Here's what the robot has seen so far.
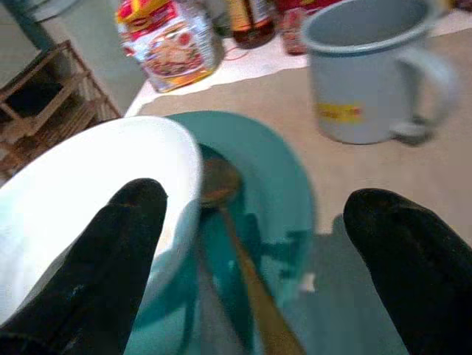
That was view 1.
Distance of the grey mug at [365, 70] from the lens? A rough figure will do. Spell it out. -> Seventeen centimetres.
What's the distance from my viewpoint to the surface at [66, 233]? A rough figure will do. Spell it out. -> Twenty centimetres.
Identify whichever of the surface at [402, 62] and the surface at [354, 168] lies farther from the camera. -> The surface at [354, 168].
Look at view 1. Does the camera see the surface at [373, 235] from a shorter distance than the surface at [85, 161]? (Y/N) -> Y.
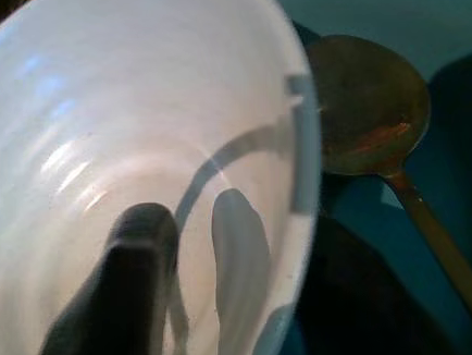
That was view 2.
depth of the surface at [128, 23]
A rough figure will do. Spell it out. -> Fourteen centimetres.
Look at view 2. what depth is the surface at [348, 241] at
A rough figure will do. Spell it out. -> Eight centimetres.
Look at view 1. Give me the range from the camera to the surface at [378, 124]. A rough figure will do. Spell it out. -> Nineteen centimetres.
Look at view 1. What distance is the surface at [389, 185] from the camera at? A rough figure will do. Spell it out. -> Eighteen centimetres.
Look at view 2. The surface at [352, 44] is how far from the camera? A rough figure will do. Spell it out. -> Thirteen centimetres.
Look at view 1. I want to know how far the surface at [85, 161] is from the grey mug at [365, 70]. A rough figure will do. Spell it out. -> Nineteen centimetres.
